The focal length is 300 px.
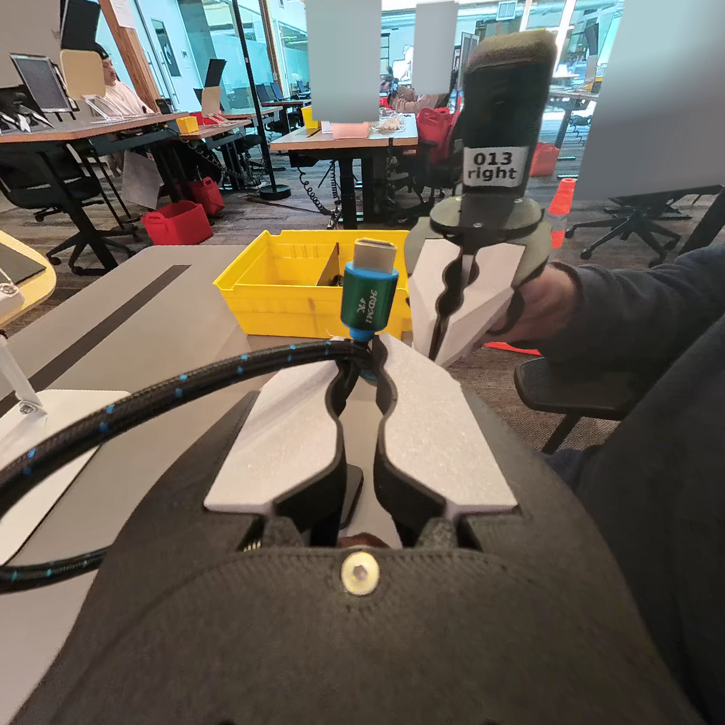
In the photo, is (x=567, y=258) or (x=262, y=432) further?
(x=567, y=258)

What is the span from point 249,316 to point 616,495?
1.582 ft

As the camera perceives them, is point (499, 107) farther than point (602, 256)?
No

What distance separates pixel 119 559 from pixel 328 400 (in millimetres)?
55

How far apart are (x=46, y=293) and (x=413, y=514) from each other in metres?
0.47

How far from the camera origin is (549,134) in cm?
426.8

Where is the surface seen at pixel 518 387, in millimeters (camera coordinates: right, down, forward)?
(173, 28, 338)

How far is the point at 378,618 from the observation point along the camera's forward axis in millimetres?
44

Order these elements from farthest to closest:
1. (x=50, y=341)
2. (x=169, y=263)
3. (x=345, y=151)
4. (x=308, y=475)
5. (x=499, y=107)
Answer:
(x=345, y=151) > (x=169, y=263) > (x=50, y=341) > (x=499, y=107) > (x=308, y=475)

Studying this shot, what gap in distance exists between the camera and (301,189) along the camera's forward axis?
151.78 inches

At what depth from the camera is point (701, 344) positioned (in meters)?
0.23

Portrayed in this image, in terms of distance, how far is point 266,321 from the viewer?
489 mm

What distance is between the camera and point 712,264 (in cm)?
29.4

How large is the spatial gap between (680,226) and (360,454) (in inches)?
135.36

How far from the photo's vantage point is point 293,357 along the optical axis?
0.284 feet

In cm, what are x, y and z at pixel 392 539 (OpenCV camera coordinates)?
(2.8, 16.5, 28.3)

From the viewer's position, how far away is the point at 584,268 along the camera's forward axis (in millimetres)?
295
